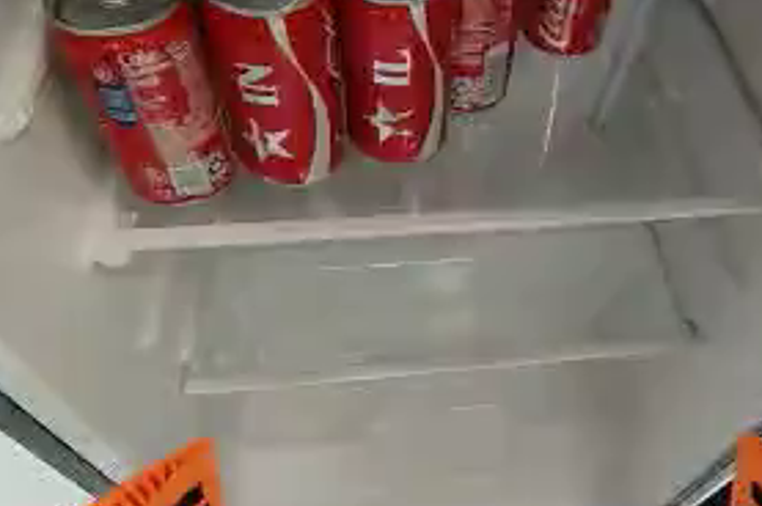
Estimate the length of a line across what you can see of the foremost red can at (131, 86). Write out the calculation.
Real span ≈ 5.2 cm
Edges: (93, 108), (199, 49)
Apparent span = √((199 - 93)² + (108 - 49)²) = 121 px
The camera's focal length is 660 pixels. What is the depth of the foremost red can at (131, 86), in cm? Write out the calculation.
Depth = focal length · real span / apparent span = 660 · 5.2 / 121 = 28.4 cm
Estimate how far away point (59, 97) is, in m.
0.308
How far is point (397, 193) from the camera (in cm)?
37.3
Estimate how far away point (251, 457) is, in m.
0.627
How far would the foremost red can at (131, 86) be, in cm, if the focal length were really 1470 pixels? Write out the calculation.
Depth = focal length · real span / apparent span = 1470 · 5.2 / 121 = 63.2 cm
